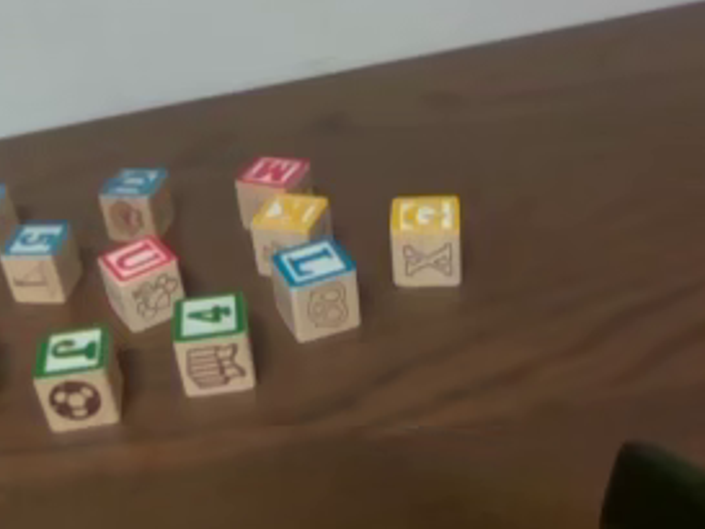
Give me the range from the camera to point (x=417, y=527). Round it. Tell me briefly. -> Point (x=417, y=527) appears at a camera distance of 30 cm.
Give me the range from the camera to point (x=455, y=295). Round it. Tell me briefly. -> Point (x=455, y=295) appears at a camera distance of 40 cm.
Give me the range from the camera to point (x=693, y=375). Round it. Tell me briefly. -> Point (x=693, y=375) appears at a camera distance of 35 cm.
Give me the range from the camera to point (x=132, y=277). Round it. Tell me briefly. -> Point (x=132, y=277) appears at a camera distance of 37 cm.
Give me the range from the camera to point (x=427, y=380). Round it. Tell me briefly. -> Point (x=427, y=380) appears at a camera distance of 35 cm.
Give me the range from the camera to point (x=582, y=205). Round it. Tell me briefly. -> Point (x=582, y=205) appears at a camera distance of 45 cm.
